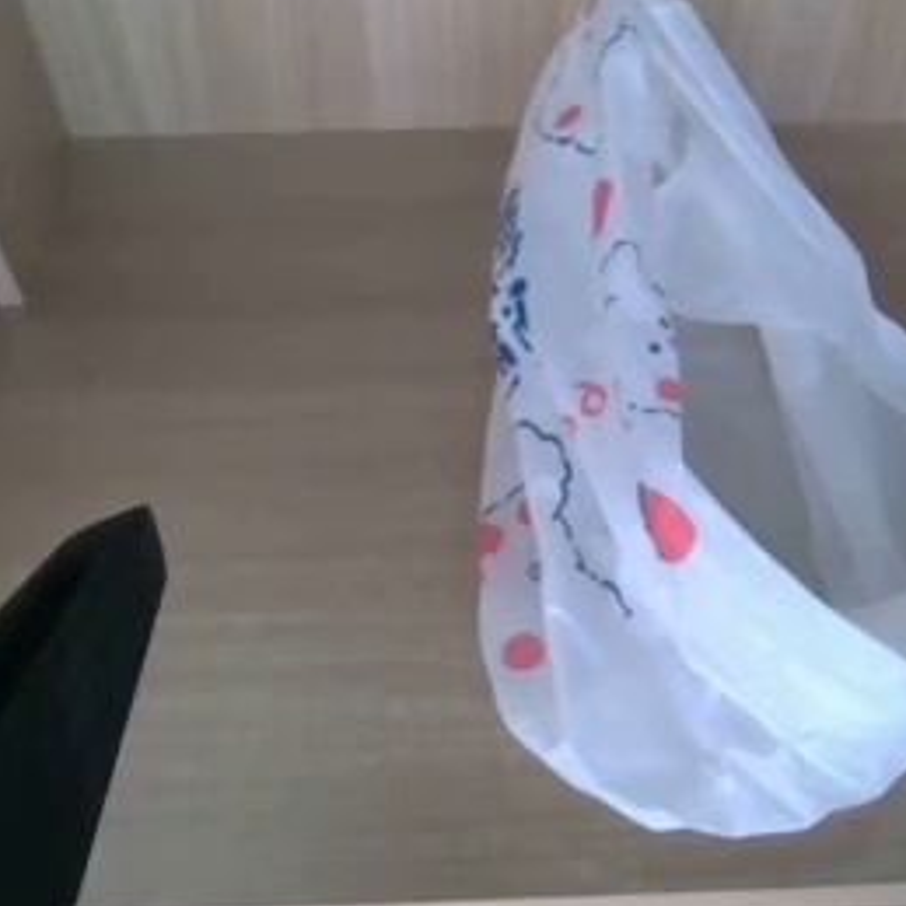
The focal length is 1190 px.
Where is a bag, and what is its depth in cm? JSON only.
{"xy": [764, 638], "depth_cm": 38.2}
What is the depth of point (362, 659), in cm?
49.4
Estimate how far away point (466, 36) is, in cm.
63.6
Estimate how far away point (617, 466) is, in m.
0.406
